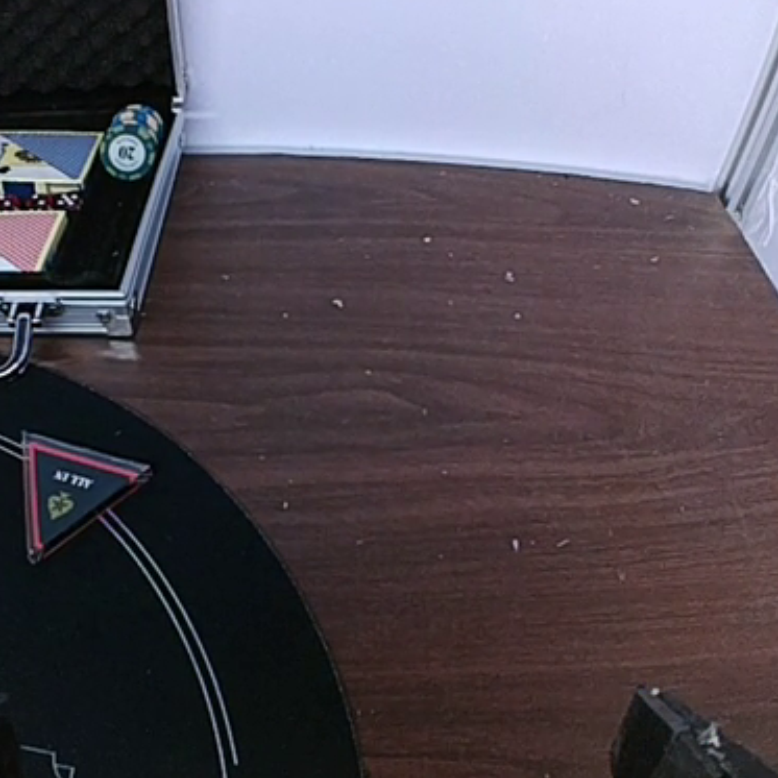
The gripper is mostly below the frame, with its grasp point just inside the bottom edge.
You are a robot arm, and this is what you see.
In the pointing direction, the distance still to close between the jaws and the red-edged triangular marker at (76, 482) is 7.9 inches.
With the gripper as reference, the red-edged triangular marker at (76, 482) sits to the left.
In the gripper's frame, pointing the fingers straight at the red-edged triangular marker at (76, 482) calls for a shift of 4.4 inches to the left and 3.3 inches down.
